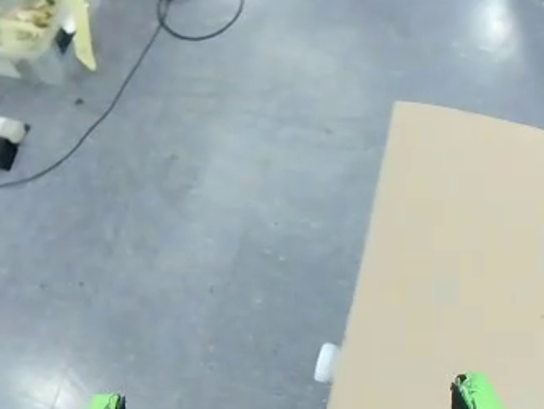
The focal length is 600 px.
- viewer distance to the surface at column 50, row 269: 4.9 ft
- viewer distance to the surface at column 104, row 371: 4.5 ft
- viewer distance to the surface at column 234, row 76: 5.5 ft
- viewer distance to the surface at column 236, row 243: 4.9 ft
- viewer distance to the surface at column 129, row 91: 5.6 ft
